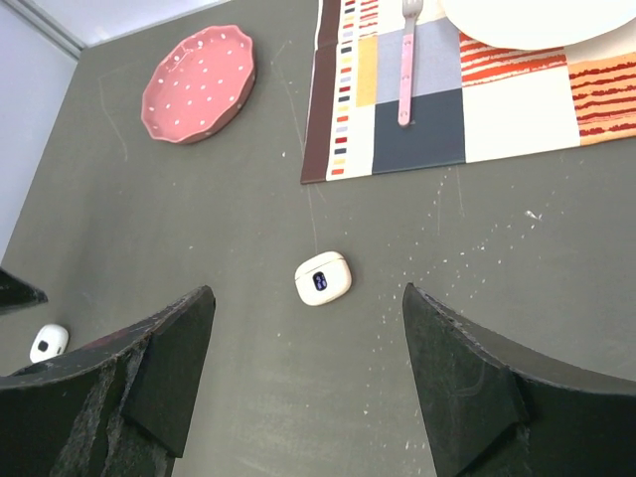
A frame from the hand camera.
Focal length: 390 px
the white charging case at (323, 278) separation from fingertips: 8.5 inches
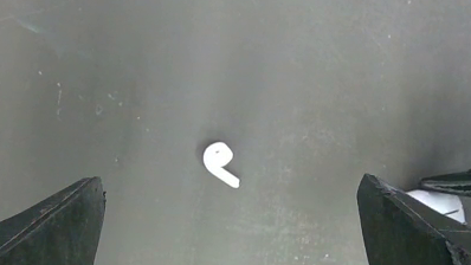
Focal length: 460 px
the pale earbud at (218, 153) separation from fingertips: 5.3 inches
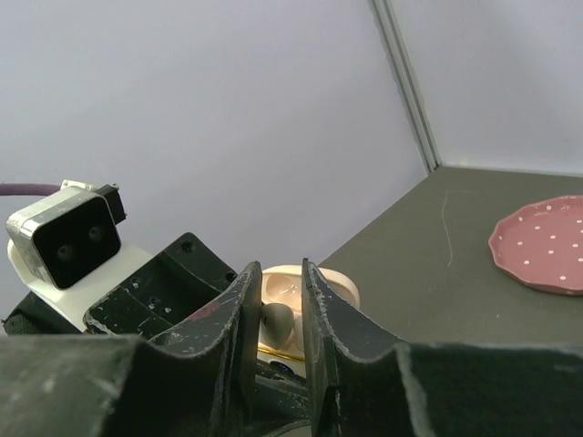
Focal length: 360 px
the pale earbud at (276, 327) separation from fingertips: 0.9 inches
